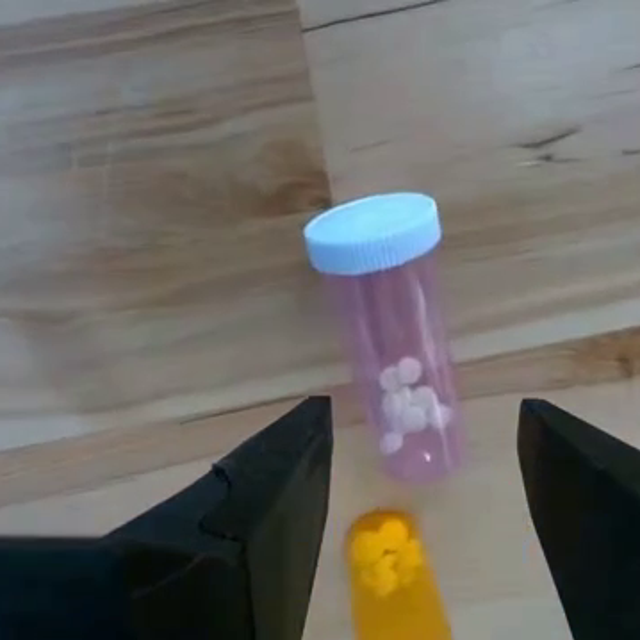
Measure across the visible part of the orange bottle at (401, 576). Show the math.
Physical size ~ 2.3 cm
Opposite edges: (349, 580), (434, 574)
Apparent size = sqrt((434 - 349)**2 + (580 - 574)**2) = 85 px
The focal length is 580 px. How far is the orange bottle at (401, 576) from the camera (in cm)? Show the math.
Depth = focal length * physical size / apparent size = 580 * 2.3 / 85 = 15.7 cm
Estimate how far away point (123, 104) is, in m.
0.11
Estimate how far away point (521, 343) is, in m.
0.15
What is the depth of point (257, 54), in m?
0.11
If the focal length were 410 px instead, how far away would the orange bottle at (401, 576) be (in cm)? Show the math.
Depth = focal length * physical size / apparent size = 410 * 2.3 / 85 = 11.1 cm
